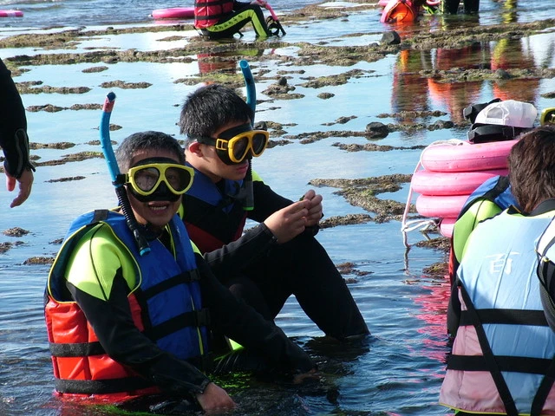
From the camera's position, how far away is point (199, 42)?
29937 millimetres

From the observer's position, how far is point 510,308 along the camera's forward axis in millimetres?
4774

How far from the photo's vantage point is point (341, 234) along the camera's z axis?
35.5 feet

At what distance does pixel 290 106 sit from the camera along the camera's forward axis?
1820 cm

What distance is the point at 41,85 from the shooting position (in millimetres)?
22499

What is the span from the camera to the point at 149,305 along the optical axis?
5858mm

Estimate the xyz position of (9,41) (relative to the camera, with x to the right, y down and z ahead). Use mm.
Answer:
(-5346, -3325, 33248)

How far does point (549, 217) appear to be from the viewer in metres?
4.75

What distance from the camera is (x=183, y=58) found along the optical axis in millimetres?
26612

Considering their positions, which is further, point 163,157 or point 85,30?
point 85,30

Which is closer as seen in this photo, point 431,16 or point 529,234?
point 529,234

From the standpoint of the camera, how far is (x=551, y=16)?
104ft

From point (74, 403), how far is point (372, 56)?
1852 centimetres

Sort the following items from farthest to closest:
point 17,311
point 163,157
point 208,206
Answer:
point 17,311 > point 208,206 > point 163,157

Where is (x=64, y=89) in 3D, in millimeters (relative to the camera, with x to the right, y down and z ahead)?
(-2755, -1532, 21605)

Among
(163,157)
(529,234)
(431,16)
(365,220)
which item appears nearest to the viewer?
(529,234)

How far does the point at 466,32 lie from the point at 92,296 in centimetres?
2310

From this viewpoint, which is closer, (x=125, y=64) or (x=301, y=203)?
(x=301, y=203)

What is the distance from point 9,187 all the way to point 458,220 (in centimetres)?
186

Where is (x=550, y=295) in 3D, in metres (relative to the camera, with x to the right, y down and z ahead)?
(0.72, 0.23, 4.38)

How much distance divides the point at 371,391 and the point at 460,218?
812 millimetres

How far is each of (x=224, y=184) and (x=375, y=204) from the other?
4397mm

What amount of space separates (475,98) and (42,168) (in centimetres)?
508
